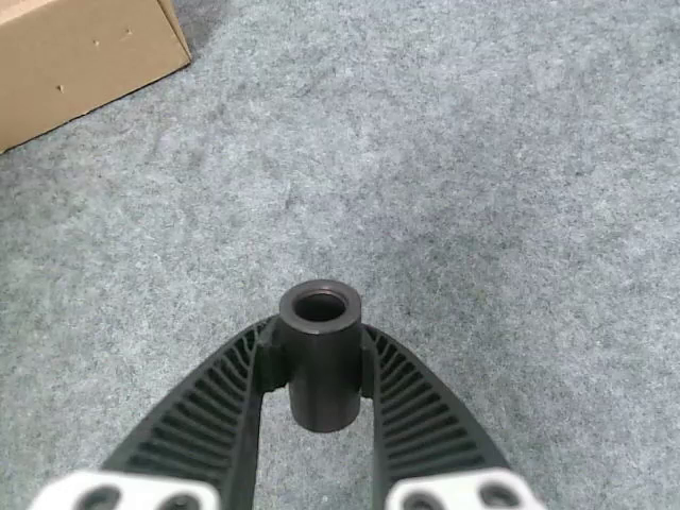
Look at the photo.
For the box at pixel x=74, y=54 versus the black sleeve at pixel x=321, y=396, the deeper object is the box.
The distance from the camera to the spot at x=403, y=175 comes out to 25.0 cm.
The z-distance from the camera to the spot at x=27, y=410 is 22.3 cm.
